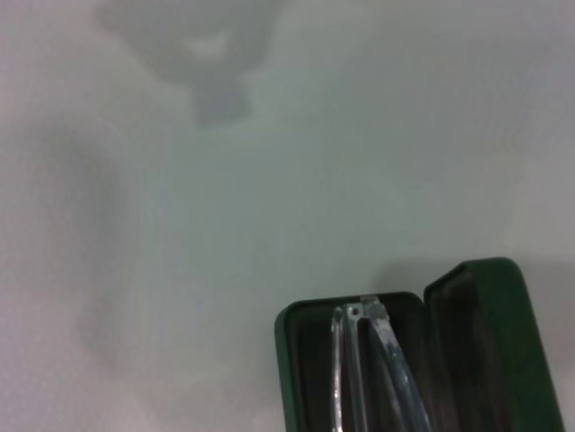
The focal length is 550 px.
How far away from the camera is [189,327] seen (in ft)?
0.795

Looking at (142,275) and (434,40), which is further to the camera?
(434,40)

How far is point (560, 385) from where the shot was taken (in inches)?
10.08

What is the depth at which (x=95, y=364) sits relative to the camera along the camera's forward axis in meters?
0.234

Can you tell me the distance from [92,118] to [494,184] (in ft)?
0.666

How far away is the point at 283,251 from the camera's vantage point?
0.258 meters

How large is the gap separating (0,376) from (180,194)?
0.349 feet

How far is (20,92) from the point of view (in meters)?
0.265

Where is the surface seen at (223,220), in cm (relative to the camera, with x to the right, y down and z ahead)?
(-3.0, 0.2, 25.9)

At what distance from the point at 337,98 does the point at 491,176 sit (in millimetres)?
89

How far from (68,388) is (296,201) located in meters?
0.128

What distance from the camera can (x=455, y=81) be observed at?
29.8cm

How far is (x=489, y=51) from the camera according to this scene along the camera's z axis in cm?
30.7

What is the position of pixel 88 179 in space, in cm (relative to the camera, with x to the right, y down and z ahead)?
(-9.2, -1.7, 25.7)

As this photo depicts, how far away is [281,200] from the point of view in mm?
266

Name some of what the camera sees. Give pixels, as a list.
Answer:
- case (491, 298)
